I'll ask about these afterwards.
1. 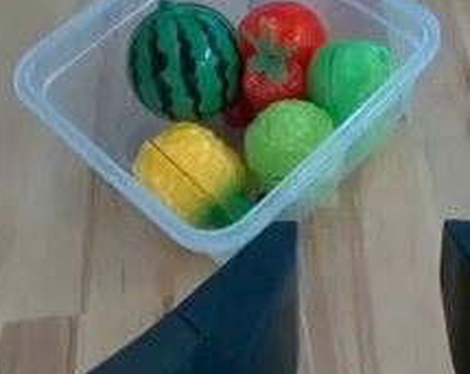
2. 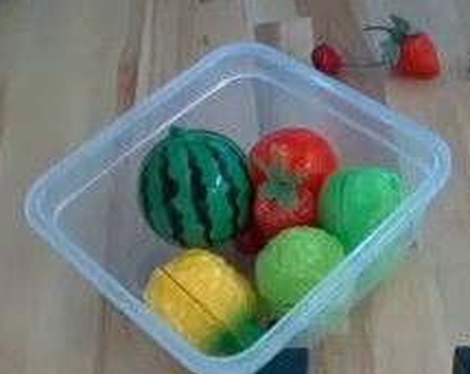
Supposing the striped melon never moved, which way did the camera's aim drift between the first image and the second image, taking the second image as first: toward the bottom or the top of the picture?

the bottom

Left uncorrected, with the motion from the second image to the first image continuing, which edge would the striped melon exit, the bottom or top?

top

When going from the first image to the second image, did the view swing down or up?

up

